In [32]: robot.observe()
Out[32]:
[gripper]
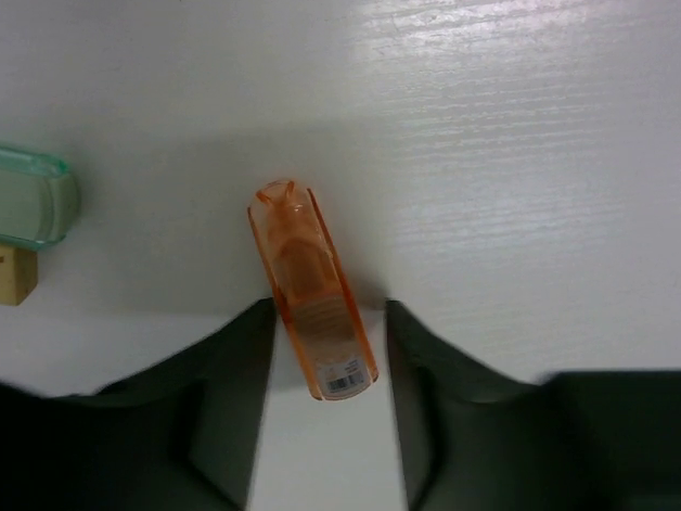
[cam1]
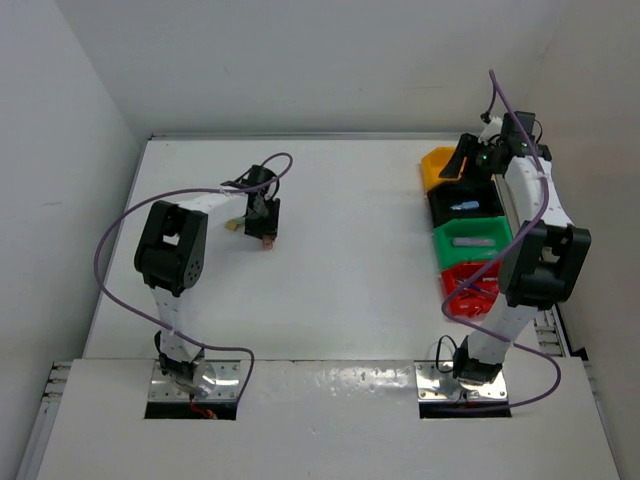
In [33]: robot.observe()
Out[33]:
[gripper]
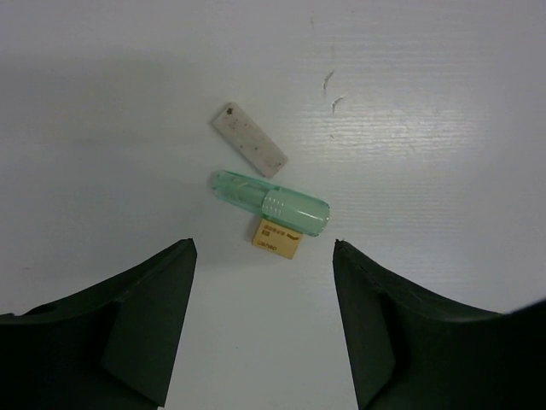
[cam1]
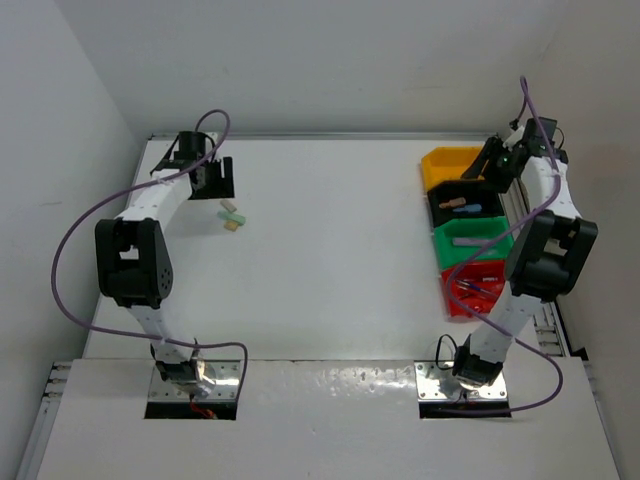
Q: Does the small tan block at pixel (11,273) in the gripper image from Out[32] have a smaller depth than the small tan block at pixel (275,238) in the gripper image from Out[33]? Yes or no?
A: Yes.
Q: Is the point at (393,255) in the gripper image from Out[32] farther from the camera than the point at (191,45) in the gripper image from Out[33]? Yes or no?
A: No.
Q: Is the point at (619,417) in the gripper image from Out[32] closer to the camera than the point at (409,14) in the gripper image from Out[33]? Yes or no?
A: Yes.
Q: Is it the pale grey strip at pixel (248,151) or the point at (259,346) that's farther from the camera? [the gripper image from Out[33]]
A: point at (259,346)
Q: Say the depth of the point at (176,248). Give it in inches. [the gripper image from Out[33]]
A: 5.1
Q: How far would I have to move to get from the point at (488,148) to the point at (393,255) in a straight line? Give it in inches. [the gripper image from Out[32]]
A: 1.8
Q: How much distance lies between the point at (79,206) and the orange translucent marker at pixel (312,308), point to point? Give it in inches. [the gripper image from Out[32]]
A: 3.0
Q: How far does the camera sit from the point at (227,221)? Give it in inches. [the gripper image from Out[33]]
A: 9.7
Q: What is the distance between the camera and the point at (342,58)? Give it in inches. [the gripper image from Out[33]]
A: 8.9
